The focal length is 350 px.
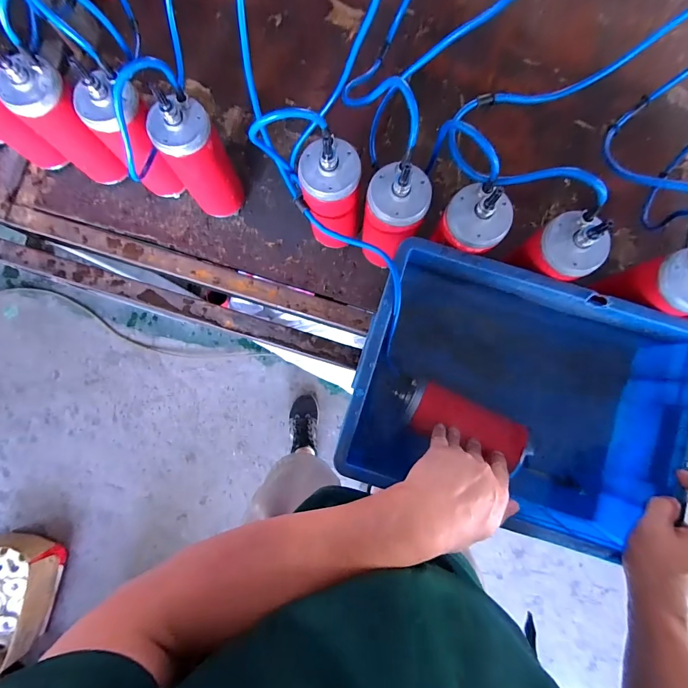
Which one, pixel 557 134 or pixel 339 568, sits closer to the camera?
pixel 339 568

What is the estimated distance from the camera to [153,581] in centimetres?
25.6

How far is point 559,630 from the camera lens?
123.3 centimetres

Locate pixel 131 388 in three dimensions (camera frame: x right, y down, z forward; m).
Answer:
(-0.808, 0.171, 1.342)

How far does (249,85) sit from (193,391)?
1119 millimetres

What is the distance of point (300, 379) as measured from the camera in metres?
1.33

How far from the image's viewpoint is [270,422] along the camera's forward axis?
1334 mm

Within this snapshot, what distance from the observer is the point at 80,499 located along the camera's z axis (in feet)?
4.26

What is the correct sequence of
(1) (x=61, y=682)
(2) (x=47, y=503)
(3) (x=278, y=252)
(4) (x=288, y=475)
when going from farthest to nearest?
(2) (x=47, y=503) > (4) (x=288, y=475) > (3) (x=278, y=252) > (1) (x=61, y=682)

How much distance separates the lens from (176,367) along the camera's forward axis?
52.74 inches

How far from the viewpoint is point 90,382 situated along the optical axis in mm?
1385

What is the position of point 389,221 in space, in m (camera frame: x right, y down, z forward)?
(0.054, -0.145, 0.416)

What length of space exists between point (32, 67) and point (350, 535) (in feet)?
2.05

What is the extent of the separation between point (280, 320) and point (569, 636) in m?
1.48

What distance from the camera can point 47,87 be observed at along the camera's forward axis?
42.4 cm

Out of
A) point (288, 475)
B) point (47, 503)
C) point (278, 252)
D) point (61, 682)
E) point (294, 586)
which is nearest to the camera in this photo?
point (61, 682)

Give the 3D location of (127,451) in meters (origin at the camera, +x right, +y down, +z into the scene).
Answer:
(-0.825, 0.408, 1.341)

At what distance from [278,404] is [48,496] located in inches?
35.87

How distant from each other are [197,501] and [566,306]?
135.6 cm

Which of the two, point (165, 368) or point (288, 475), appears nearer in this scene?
point (288, 475)

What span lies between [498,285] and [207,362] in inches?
45.58

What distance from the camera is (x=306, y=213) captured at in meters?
0.46

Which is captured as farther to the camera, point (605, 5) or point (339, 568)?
point (605, 5)
